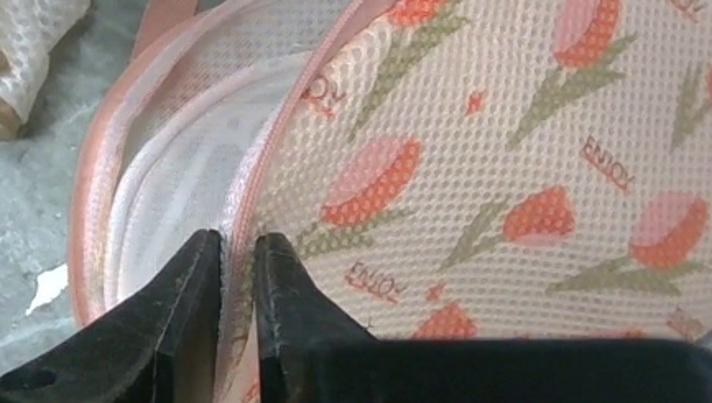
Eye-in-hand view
Question: what's the real distance the surface at (184, 142) to the surface at (586, 298)
Answer in mm.
Answer: approx 130 mm

Question: Checking: how far is the surface at (520, 204) from my camera right now in mm?
Answer: The depth is 210 mm.

Question: Depth estimate for the surface at (106, 10), please. Answer in mm.
Answer: Roughly 241 mm.

Question: Looking at this photo, what's the depth of the surface at (574, 194) in mm?
Answer: 215 mm or so.

Question: Who's closer to the camera, the surface at (184, 142) or the surface at (306, 150)?
Answer: The surface at (306, 150) is closest.

Question: Let me know the depth of the surface at (586, 298). Answer in mm.
Answer: That's 225 mm.

Question: What's the distance to the surface at (48, 4) from the camera position in mm?
Answer: The surface at (48, 4) sits about 221 mm away.

Question: Determine the distance from the surface at (106, 10) to the surface at (520, 204). Answer in mm.
Answer: They're about 154 mm apart.

